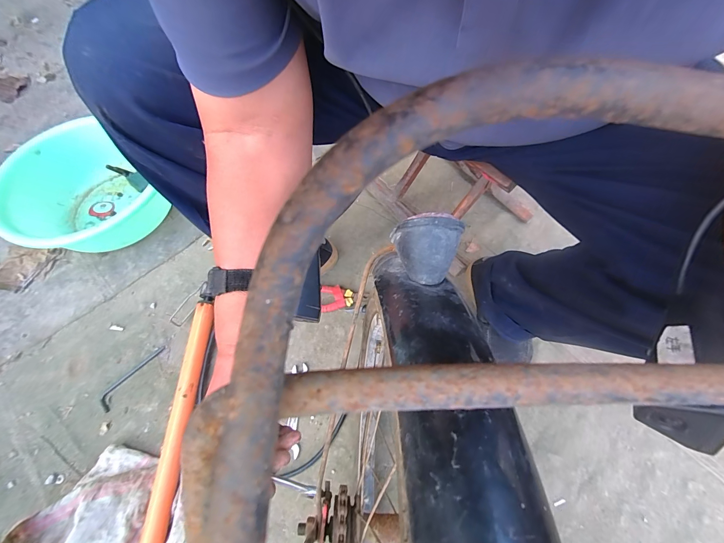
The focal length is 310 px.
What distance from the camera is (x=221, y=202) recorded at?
0.275 metres

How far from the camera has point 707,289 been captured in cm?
16.1

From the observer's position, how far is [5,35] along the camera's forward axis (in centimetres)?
100.5

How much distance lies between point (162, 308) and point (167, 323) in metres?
0.035

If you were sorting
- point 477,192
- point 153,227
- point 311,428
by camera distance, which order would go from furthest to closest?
1. point 153,227
2. point 477,192
3. point 311,428

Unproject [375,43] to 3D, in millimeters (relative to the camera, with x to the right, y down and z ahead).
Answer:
(8, -131, 178)

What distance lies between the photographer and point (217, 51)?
0.195 meters

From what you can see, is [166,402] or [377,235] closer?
[166,402]

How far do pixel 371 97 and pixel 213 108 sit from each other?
0.475ft

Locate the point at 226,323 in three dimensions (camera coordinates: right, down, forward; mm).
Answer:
(-124, 47, 283)

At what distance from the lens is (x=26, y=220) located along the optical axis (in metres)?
0.660

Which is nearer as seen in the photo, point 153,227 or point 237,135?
point 237,135

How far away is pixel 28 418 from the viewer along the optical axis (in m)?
0.564

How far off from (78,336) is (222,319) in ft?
1.884

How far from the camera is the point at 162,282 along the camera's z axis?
685mm

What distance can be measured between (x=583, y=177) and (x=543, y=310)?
0.682 feet

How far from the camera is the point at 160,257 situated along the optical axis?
28.46 inches

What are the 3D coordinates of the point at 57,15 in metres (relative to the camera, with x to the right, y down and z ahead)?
(-1.046, -0.878, 1.066)

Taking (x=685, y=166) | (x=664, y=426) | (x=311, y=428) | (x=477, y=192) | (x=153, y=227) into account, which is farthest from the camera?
(x=153, y=227)

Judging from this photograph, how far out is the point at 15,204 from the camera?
0.651m

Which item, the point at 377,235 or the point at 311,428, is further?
the point at 377,235

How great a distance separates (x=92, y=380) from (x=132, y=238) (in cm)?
29.6

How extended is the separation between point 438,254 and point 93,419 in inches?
27.92
